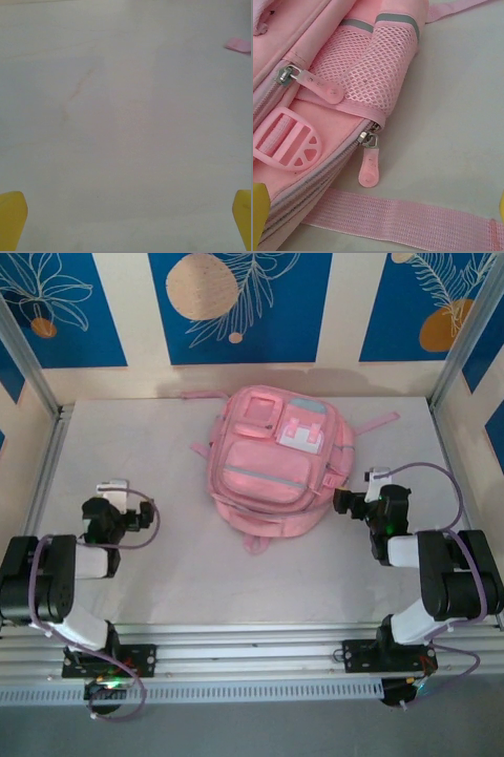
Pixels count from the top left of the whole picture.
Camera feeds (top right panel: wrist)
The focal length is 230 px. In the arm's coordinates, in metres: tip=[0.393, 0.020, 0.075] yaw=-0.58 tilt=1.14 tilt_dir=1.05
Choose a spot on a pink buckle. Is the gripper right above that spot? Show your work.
Pink buckle: at (284, 140)
Going straight down, the gripper lands at: (395, 229)
Error right in the image ≈ -0.060 m
Error up in the image ≈ 0.038 m
Image right, in the arm's axes = (cos(yaw), sin(yaw)) = (cos(-0.58), sin(-0.58)) = (0.836, -0.548)
Image up, in the arm's axes = (-sin(yaw), cos(yaw)) = (0.548, 0.836)
Move = error right × image right + error up × image up = -0.060 × (0.836, -0.548) + 0.038 × (0.548, 0.836) = (-0.029, 0.065) m
Target = tip + move = (0.393, 0.020) + (-0.029, 0.065) = (0.364, 0.085) m
Length of the move = √((-0.029)² + 0.065²) = 0.071 m
Lined up (within 0.02 m)? 0.071 ≥ 0.02, so no
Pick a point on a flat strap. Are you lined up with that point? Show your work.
Flat strap: at (417, 220)
Going straight down, the gripper lands at: (395, 229)
Error right in the image ≈ 0.015 m
Error up in the image ≈ 0.005 m
Image right, in the arm's axes = (cos(yaw), sin(yaw)) = (cos(-0.58), sin(-0.58)) = (0.836, -0.548)
Image up, in the arm's axes = (-sin(yaw), cos(yaw)) = (0.548, 0.836)
Move = error right × image right + error up × image up = 0.015 × (0.836, -0.548) + 0.005 × (0.548, 0.836) = (0.015, -0.004) m
Target = tip + move = (0.393, 0.020) + (0.015, -0.004) = (0.408, 0.016) m
Length of the move = √(0.015² + (-0.004)²) = 0.016 m
Lined up (within 0.02 m)? 0.016 < 0.02, so yes
